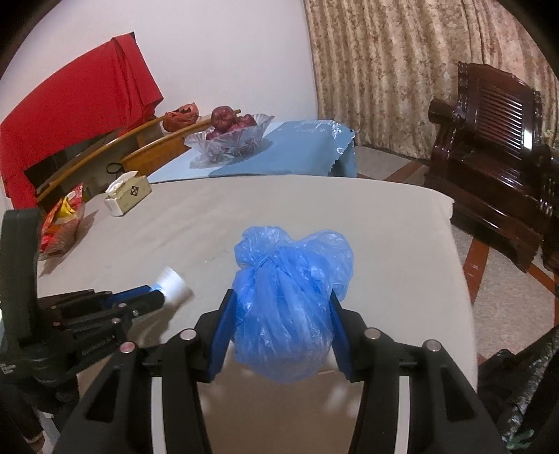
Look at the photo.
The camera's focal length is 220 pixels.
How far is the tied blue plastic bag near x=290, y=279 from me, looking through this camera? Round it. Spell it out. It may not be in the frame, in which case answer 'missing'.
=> eleven centimetres
